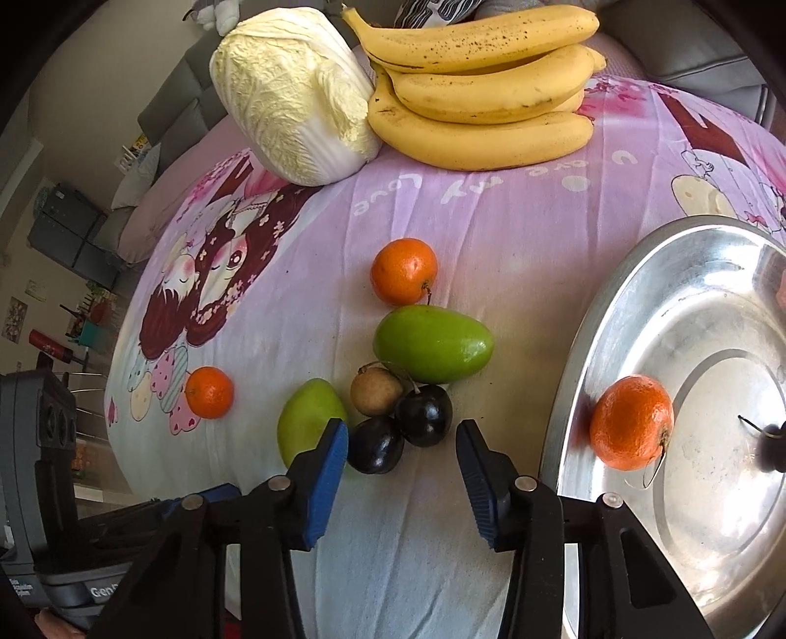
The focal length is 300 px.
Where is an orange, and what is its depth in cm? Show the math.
Position in the image: (404, 272)
Endpoints: (387, 304), (420, 239)
Apparent size = sqrt((420 - 387)^2 + (304 - 239)^2) = 73 px
Real size ≈ 3.8 cm
Distance from the camera = focal length * real size / apparent size = 300 * 3.8 / 73 = 15.6 cm
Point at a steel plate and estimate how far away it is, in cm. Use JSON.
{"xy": [590, 353], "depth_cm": 9.3}
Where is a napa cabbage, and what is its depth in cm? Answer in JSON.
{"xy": [290, 99], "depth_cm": 13.4}
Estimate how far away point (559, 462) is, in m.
0.086
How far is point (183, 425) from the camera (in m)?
0.218
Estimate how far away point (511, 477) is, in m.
0.077
